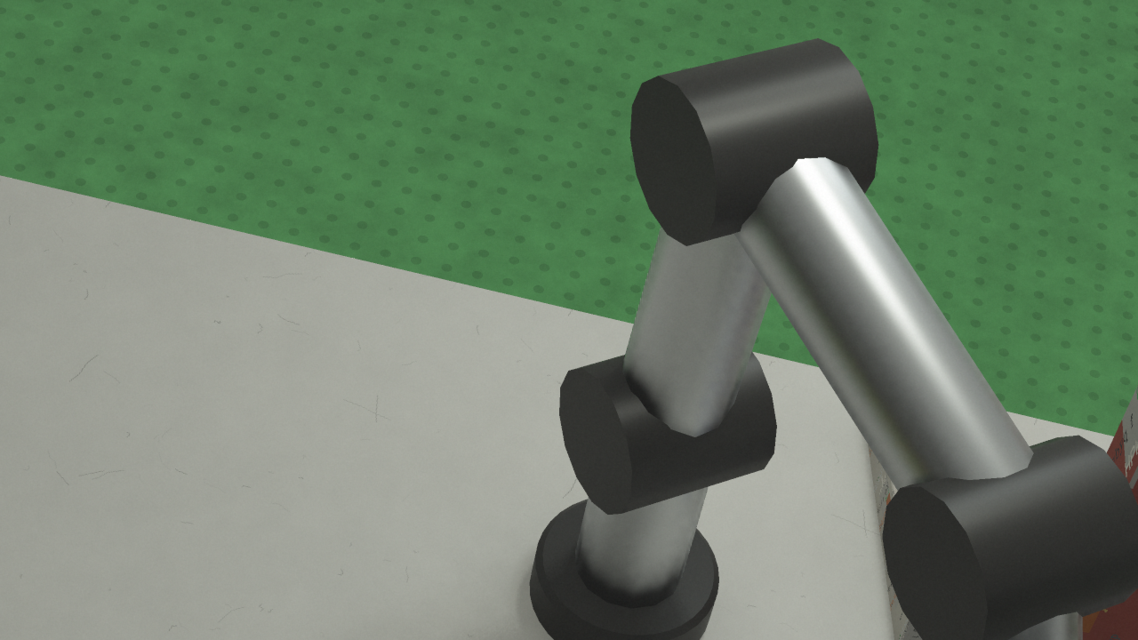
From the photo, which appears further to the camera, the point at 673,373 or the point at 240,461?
the point at 240,461

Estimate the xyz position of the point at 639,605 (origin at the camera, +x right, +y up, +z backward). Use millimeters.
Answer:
(43, -172, -1549)

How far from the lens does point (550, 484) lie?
1651mm

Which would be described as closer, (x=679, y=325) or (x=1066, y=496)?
(x=1066, y=496)

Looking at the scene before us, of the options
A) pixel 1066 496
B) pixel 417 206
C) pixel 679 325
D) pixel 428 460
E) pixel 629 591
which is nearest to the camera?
pixel 1066 496

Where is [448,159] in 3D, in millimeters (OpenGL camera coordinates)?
(-140, 187, -2997)

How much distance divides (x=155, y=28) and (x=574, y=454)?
1.72 m

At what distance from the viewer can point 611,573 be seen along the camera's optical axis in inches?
60.26

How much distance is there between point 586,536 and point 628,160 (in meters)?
1.54

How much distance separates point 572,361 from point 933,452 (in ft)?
1.71

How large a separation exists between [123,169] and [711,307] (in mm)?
1672

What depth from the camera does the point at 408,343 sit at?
1716 mm

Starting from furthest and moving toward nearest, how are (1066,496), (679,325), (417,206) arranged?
(417,206)
(679,325)
(1066,496)

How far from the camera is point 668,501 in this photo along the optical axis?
147.6 cm

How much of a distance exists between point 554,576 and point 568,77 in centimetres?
163.1

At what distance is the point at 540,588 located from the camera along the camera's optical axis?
1.56 meters

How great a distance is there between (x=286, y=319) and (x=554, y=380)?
0.18 meters

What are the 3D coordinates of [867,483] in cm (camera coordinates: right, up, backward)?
(19.6, -10.7, -169.1)

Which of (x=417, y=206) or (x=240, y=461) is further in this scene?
(x=417, y=206)

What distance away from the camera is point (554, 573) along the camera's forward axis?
155.8 cm

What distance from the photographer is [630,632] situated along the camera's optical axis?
5.042ft

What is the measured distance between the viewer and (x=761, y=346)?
2866mm

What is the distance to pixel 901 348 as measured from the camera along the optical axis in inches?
48.98
